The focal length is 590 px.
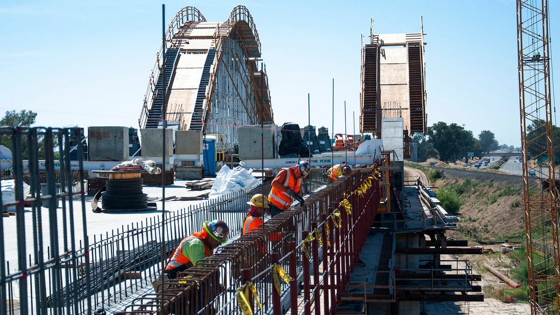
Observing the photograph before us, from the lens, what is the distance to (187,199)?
858 inches

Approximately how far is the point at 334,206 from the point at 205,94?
102ft

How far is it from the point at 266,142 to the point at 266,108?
1350 inches

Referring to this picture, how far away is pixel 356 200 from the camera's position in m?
13.3

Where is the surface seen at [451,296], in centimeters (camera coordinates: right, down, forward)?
(559, 453, 1917)

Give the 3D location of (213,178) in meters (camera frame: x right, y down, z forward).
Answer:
(-3.33, 1.08, 29.59)

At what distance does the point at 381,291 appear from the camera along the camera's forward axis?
16.8 meters

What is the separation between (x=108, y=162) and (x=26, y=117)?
14196 millimetres

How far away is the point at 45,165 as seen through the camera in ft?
14.4

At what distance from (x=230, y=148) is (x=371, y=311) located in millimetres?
28328

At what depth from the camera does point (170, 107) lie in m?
40.5

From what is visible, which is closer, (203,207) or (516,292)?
(203,207)

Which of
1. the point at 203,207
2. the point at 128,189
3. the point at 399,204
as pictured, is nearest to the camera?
the point at 203,207

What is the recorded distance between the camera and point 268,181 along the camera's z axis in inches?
904

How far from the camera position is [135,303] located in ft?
29.2

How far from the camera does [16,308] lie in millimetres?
8227

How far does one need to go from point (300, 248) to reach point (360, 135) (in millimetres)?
34015

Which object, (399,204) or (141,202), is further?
(399,204)

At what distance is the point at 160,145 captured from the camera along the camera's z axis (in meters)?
28.2

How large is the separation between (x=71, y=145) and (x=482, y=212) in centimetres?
3768

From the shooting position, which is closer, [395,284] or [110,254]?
[110,254]

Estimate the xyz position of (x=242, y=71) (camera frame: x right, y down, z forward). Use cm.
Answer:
(-368, -841, 5747)

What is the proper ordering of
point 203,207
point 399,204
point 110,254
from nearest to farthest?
point 110,254 → point 203,207 → point 399,204
